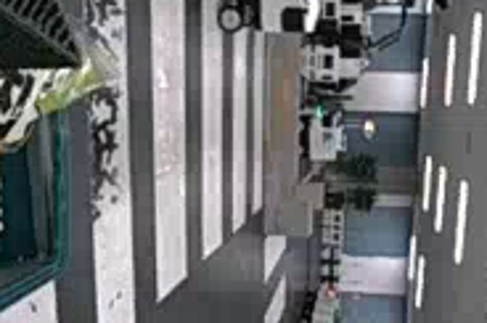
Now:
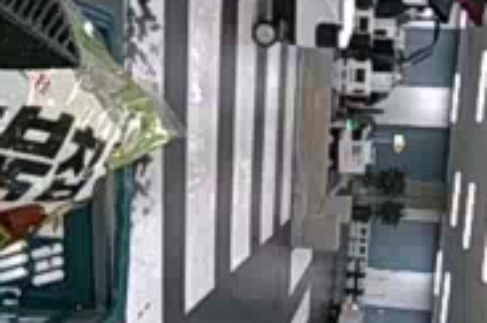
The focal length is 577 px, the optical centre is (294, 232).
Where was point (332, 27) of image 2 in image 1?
[297, 11]
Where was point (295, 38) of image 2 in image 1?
[260, 23]
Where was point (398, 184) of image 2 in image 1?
[369, 170]
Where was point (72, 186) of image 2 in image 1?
[1, 126]
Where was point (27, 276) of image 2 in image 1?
out of view
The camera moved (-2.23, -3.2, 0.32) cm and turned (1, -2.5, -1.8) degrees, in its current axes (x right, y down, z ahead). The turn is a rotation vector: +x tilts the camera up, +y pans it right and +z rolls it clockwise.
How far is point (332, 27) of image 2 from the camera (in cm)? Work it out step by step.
Same point in image 1: (297, 11)
Lens distortion: small
Corrected for the turn = (297, 11) rotated by (-1, 2.5, 1.8) degrees = (329, 23)
Disparity in y = 23 - 27 = -4 px, too small to triangulate
Depth by eye ≈ 410.4 cm
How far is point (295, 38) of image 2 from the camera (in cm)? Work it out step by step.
Same point in image 1: (260, 23)
Lens distortion: small
Corrected for the turn = (260, 23) rotated by (-1, 2.5, 1.8) degrees = (292, 34)
Disparity in y = 34 - 38 = -4 px, too small to triangulate
Depth by eye ≈ 429.1 cm
